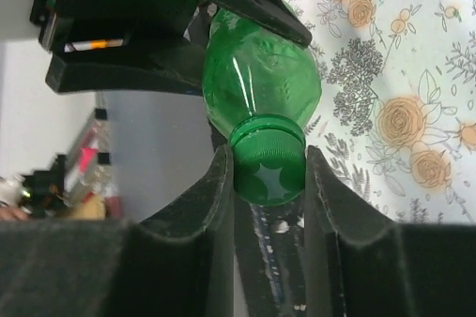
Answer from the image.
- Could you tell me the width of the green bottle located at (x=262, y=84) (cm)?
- I'd put it at 5.4 cm.
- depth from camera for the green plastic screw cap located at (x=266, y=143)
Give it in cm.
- It's 13.7 cm away.
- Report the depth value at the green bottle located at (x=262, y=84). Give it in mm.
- Looks like 165 mm.
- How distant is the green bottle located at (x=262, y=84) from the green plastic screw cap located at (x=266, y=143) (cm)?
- ~3.7 cm
